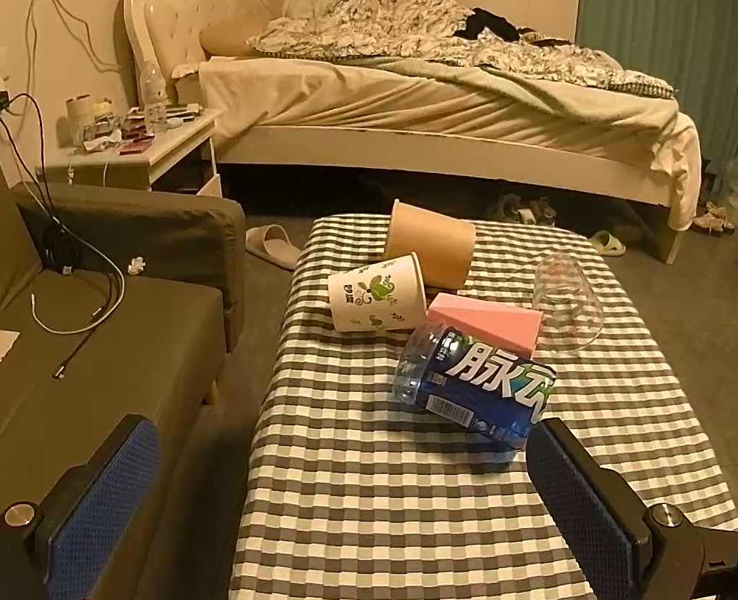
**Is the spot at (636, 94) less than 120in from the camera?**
Yep.

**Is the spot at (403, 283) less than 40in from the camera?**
Yep.

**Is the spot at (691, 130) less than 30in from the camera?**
Nope.

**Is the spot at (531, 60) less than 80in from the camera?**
Yep.

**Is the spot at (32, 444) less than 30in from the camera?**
Yep.

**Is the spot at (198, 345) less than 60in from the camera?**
Yep.

